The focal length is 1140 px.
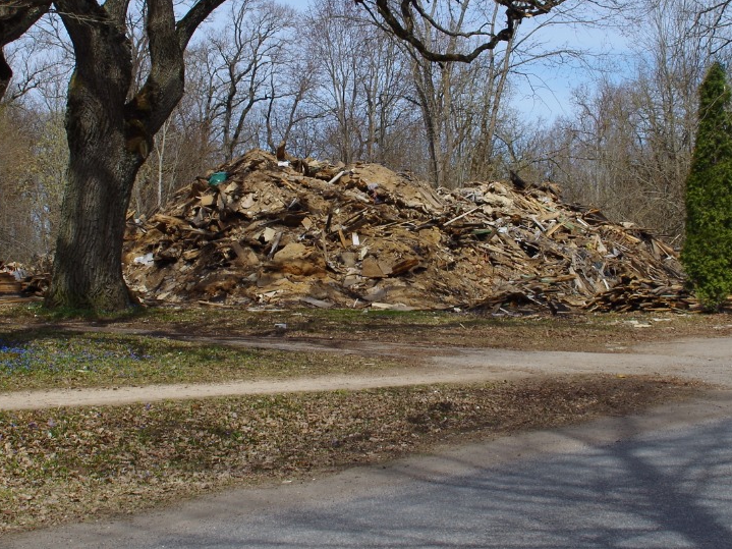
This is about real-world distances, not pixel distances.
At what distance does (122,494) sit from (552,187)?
26.5 metres

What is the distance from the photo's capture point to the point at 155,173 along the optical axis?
55415 mm

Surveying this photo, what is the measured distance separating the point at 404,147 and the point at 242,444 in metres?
53.8

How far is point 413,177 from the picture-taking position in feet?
105

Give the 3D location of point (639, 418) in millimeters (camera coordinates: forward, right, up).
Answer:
(11121, 2654, -1381)

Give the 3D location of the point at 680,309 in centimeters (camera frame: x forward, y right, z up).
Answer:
(2641, 729, -79)

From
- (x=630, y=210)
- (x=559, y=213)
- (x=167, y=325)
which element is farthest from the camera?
(x=630, y=210)

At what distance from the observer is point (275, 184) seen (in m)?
28.5

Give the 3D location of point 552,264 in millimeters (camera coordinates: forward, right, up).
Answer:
(27440, 4497, 260)

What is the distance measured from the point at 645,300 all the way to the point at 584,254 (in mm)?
2870

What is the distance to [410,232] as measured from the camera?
88.7 ft

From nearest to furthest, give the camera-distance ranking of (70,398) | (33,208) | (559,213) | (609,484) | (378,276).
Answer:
1. (609,484)
2. (70,398)
3. (378,276)
4. (559,213)
5. (33,208)

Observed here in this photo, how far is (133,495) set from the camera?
789cm

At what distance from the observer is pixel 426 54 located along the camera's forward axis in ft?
62.8

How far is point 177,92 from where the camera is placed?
20559mm

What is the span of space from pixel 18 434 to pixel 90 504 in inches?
58.2

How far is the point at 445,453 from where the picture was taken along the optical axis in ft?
30.6

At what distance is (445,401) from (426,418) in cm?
70

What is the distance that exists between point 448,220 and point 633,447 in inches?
741

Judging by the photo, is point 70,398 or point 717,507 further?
point 70,398

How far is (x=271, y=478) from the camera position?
8.46m

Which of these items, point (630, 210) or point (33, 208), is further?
point (33, 208)

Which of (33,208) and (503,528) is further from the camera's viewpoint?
(33,208)
